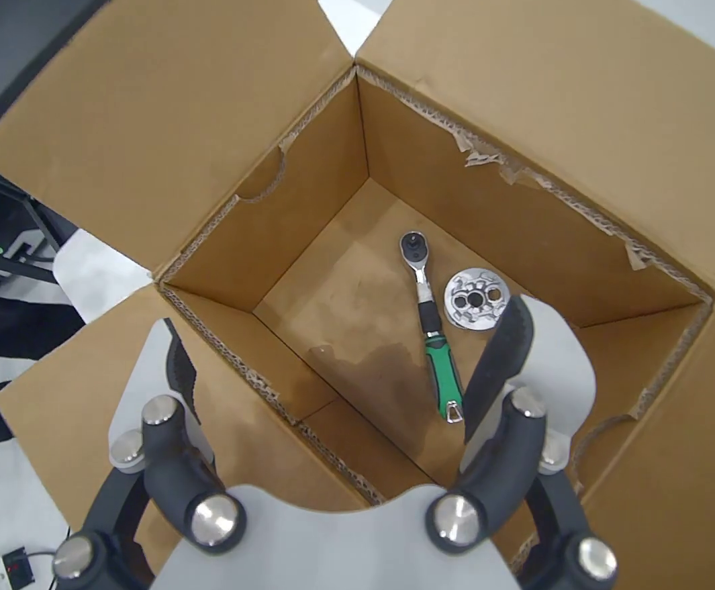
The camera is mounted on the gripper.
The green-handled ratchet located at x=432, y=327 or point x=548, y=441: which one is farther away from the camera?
Of the green-handled ratchet located at x=432, y=327 and point x=548, y=441, the more remote from the camera is the green-handled ratchet located at x=432, y=327.
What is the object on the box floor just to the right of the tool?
A round silver metal part with holes
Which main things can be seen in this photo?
Open cardboard box, ratchet, round metal part, gripper
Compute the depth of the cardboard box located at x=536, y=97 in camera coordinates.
The distance between the lens and the cardboard box located at x=536, y=97 is 21.2 cm.
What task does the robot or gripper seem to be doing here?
It seems to be reaching into an open box to pick up an item.
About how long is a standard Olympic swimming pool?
50 metres
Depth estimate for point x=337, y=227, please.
Point x=337, y=227 lies at roughly 38.8 cm from the camera.
